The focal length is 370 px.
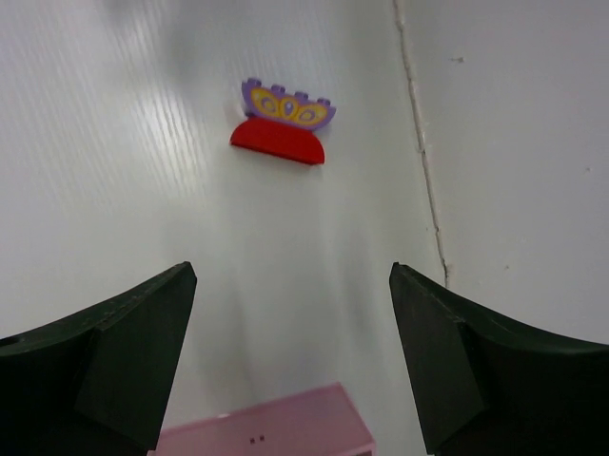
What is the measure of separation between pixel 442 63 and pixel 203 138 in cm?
19.1

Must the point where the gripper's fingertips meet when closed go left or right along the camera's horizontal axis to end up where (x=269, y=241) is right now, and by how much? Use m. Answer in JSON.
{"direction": "left", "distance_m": 0.022}

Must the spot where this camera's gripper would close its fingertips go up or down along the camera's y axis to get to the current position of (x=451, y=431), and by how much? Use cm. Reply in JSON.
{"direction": "down", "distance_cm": 3.2}

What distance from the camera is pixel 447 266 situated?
1.021ft

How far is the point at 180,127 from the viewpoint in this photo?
255mm

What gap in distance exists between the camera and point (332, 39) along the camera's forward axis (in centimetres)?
26.9

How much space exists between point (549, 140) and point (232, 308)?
29.7cm

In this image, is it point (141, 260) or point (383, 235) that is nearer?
point (141, 260)

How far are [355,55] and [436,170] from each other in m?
0.108

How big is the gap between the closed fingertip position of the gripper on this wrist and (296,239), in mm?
134

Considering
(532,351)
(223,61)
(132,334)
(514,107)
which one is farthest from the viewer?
(514,107)

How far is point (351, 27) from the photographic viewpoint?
0.271 meters

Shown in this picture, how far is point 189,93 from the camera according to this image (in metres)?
0.253

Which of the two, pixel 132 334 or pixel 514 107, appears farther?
pixel 514 107

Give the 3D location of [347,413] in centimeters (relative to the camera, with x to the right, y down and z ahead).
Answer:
(2.9, 13.5, 27.0)

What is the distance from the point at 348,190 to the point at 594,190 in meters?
0.231

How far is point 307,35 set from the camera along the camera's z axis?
26.5cm

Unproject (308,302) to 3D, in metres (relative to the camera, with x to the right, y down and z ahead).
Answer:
(0.000, 0.058, 0.292)

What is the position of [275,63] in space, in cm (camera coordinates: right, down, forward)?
(-2.3, -11.7, 26.3)

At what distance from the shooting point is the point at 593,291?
0.348m

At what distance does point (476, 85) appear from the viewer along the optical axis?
294 millimetres

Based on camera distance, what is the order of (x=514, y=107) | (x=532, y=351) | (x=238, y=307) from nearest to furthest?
(x=532, y=351) < (x=238, y=307) < (x=514, y=107)

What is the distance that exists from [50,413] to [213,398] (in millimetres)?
240

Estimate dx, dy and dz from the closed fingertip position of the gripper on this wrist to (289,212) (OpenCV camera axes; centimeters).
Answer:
(-0.7, -3.1, 13.0)

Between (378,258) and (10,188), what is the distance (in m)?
0.260

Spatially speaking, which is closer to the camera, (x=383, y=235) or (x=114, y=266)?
(x=114, y=266)

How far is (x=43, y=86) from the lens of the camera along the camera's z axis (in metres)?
0.234
